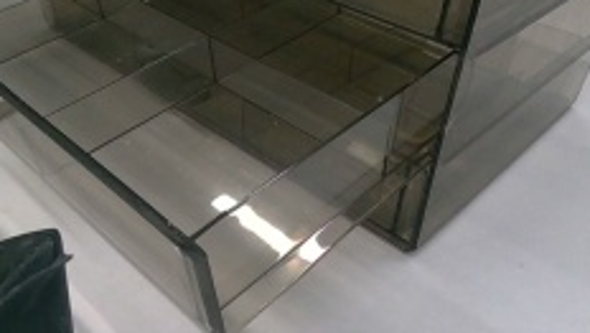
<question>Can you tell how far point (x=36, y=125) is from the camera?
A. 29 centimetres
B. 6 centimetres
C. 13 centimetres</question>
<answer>C</answer>
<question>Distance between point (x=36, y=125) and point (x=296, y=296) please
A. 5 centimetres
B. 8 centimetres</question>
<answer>B</answer>
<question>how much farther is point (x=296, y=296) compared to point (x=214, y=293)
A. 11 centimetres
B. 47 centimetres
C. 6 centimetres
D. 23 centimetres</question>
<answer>C</answer>
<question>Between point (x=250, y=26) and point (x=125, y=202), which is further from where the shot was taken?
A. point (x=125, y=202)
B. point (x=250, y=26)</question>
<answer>B</answer>
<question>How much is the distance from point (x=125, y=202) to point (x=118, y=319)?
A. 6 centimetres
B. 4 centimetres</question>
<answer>A</answer>
